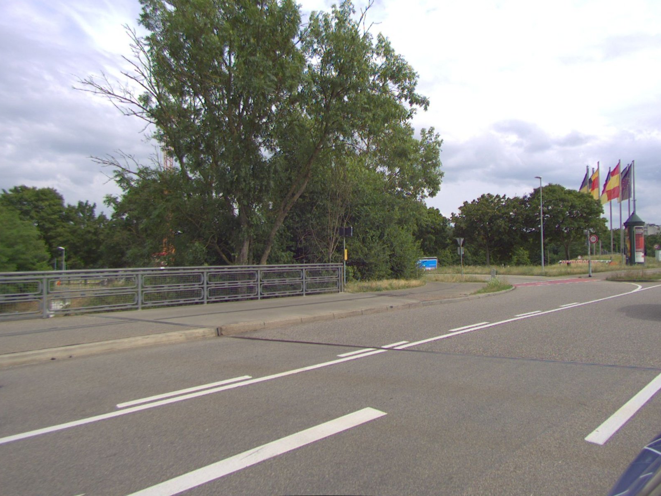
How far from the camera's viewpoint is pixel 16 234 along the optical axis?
39.2 metres

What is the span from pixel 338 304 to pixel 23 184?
72.2 meters

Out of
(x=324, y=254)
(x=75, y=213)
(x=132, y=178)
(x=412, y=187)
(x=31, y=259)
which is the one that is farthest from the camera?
(x=75, y=213)

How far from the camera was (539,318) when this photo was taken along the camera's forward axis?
9.50 m

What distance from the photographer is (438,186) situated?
24.7 metres

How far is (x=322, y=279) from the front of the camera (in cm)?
1446

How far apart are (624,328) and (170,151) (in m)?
15.8

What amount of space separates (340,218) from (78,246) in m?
57.6

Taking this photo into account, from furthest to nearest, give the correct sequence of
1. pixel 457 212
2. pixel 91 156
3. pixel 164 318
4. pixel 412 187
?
pixel 457 212 → pixel 412 187 → pixel 91 156 → pixel 164 318

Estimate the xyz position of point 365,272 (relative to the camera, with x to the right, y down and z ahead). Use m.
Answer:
(1.57, 1.04, 18.49)

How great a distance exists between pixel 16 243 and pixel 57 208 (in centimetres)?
2654

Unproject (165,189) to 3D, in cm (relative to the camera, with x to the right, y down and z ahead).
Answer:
(-539, -185, 1333)

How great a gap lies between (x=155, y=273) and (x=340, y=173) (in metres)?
9.82

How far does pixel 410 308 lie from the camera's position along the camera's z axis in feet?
38.0

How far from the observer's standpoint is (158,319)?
9.05m

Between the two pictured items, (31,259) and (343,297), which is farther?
(31,259)

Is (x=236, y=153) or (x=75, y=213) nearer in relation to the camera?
(x=236, y=153)

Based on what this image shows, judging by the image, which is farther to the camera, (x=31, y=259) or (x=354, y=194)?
(x=31, y=259)

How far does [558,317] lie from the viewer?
975 centimetres

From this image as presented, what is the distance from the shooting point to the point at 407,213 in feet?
72.6

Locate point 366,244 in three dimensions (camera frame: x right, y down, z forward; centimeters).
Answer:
(176, -15, 1995)

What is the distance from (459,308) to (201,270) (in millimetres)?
7344

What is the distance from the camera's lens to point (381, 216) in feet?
63.5
